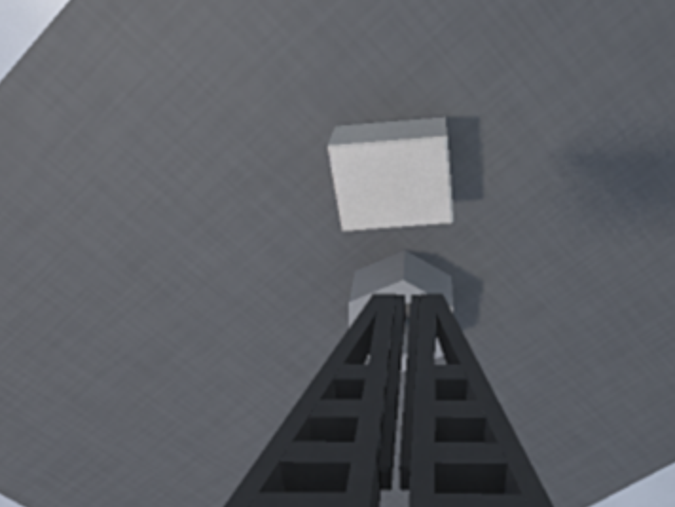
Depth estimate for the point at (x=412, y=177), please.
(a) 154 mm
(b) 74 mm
a

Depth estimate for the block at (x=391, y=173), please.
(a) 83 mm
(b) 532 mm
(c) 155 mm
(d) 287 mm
c

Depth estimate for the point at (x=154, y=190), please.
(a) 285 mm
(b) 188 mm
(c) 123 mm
b

